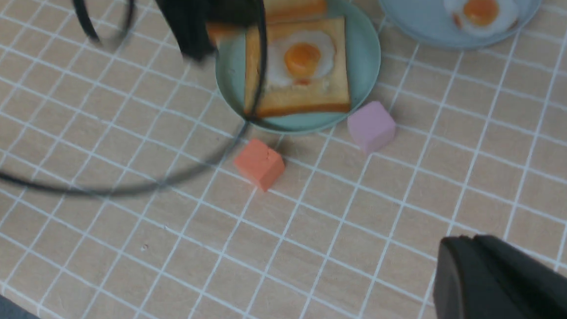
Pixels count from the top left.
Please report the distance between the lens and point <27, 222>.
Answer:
19.2 in
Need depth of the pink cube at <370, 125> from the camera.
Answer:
17.2 in
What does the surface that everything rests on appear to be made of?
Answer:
It appears to be made of tiles, or of a material printed to look like them.
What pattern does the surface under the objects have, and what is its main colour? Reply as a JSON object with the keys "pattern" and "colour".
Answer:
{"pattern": "tiled grid", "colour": "beige"}
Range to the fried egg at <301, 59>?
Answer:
19.1 in
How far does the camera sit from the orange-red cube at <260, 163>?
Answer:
17.2 in
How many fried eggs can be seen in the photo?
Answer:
Two fried eggs can be seen.
